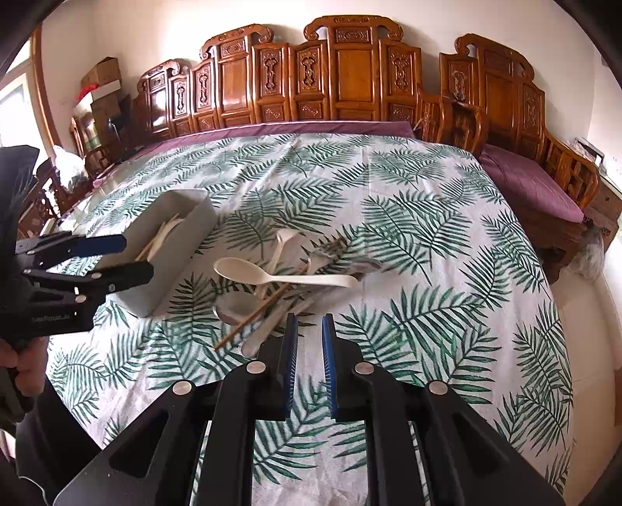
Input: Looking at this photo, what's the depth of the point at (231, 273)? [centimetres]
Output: 24.9 cm
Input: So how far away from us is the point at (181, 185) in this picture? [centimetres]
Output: 48.8 cm
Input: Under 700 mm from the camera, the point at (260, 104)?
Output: no
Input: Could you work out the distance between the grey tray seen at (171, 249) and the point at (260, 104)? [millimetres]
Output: 1254 mm
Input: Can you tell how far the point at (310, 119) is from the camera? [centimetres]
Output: 114.3 cm
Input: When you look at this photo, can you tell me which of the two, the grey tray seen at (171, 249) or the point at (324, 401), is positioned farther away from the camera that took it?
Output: the grey tray seen at (171, 249)
